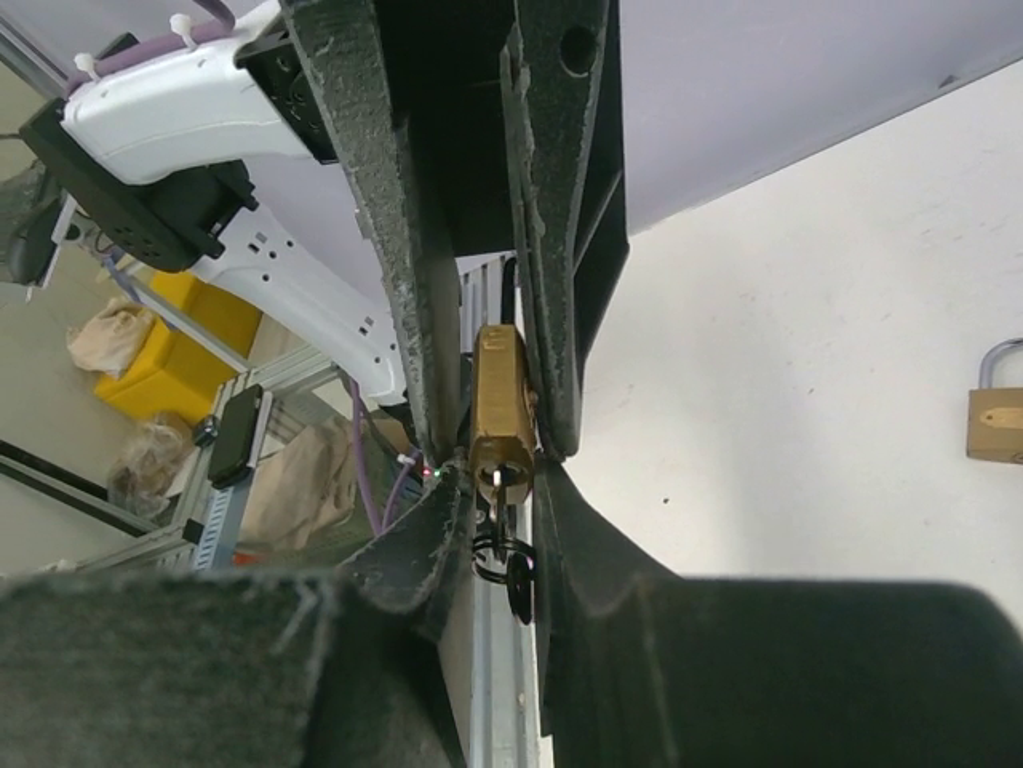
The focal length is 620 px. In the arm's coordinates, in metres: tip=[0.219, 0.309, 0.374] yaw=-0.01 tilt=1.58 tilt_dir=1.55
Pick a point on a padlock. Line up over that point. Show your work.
Padlock: pixel (996, 408)
Going straight down, the gripper lands at: (507, 462)
Error right in the image ~ 0.191 m
Error up in the image ~ 0.177 m
Image right, in the arm's axes = (cos(yaw), sin(yaw)) = (cos(-0.01), sin(-0.01)) = (1.000, -0.010)
Image up, in the arm's axes = (-sin(yaw), cos(yaw)) = (0.010, 1.000)
Move = error right * image right + error up * image up = 0.191 * (1.000, -0.010) + 0.177 * (0.010, 1.000) = (0.193, 0.175) m
New position = tip + move = (0.219, 0.309) + (0.193, 0.175) = (0.412, 0.484) m
Distance to move = sqrt(0.193**2 + 0.175**2) = 0.261 m
Lined up already (within 0.02 m)? 0.261 >= 0.02, so no
